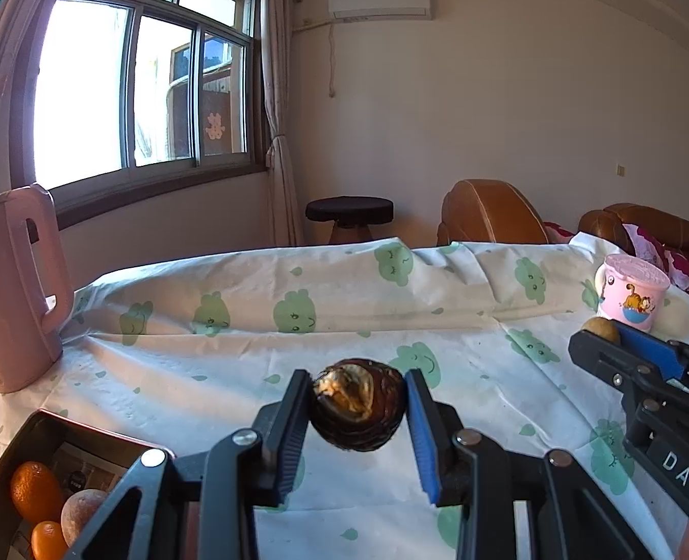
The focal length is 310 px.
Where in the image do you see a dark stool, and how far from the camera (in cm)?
(349, 211), 193.6 cm

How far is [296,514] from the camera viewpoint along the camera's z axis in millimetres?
134

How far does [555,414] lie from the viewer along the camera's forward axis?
181 mm

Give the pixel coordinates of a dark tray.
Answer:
[34,428]

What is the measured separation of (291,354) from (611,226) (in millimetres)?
2471

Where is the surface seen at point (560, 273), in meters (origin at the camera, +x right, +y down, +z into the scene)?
(0.290, -0.013, 0.347)

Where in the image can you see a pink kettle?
[9, 287]

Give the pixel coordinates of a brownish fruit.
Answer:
(83, 512)

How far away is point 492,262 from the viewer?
1.157 feet

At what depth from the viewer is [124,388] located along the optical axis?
222mm

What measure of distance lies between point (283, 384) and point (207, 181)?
1.629 meters

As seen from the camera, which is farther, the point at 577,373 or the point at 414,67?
the point at 414,67

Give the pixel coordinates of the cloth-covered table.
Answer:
(315,369)

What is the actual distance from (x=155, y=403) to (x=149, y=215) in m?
1.273

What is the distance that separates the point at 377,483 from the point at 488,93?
8.393ft

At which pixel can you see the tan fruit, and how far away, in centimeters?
[602, 331], 11.4 centimeters

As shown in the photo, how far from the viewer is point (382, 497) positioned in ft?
0.476

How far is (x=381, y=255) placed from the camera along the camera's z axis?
0.355 meters

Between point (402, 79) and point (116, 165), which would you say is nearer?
point (116, 165)

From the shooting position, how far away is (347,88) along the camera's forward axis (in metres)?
2.118

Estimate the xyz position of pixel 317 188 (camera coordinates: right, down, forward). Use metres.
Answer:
(-0.217, -0.742, 2.450)

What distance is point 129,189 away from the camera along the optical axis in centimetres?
104.5

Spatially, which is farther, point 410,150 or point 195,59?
point 410,150
